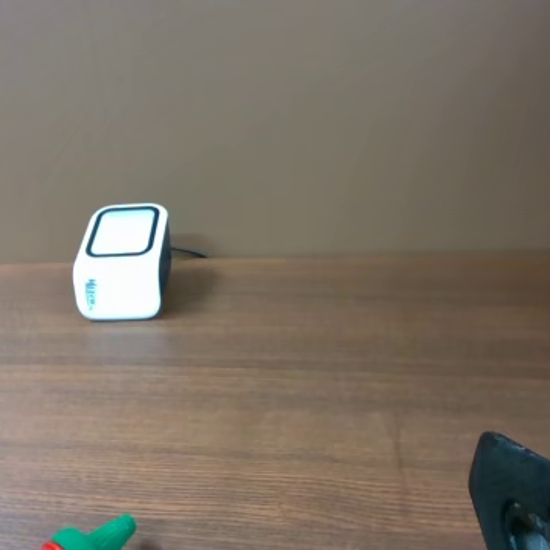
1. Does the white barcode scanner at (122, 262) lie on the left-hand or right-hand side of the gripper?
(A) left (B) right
A
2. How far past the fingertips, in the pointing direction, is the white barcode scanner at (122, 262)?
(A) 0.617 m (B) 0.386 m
B
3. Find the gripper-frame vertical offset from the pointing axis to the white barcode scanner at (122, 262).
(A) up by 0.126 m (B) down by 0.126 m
B
